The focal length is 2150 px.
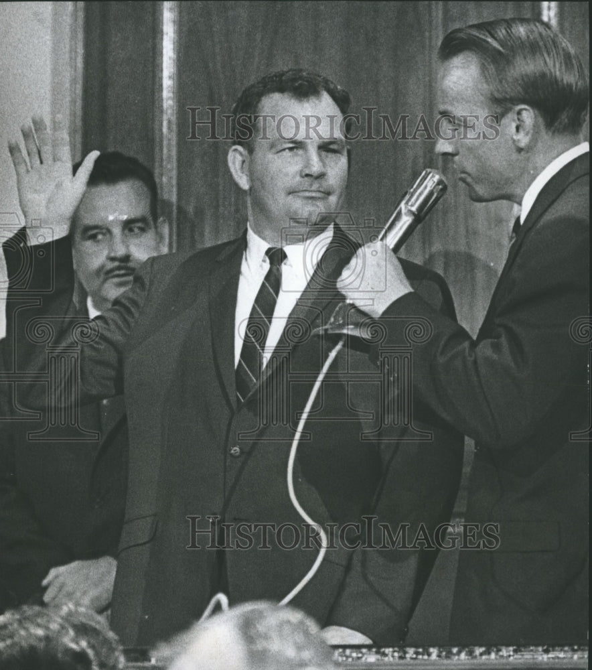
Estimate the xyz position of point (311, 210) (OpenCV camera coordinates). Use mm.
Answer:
(52, -433, 7473)

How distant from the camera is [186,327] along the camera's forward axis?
7.44m

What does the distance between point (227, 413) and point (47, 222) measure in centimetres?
92

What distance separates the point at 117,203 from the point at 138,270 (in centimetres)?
25

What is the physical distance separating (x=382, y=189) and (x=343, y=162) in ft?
0.57

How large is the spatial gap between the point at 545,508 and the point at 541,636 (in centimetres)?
43

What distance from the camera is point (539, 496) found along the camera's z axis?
728cm

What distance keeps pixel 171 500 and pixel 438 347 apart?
1.04 meters

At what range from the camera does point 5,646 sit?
12.7 feet

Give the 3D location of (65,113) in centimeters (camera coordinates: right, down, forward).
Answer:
(-80, -77, 746)

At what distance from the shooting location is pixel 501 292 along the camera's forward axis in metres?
7.36

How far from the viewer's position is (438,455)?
7273 mm

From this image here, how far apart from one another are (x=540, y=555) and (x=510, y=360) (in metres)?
0.67

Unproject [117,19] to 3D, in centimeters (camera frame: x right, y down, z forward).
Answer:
(-63, -111, 759)

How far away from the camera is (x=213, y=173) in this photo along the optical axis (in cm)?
750

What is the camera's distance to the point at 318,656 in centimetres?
354

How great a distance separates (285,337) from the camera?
7.32m

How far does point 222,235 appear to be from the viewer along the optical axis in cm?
749
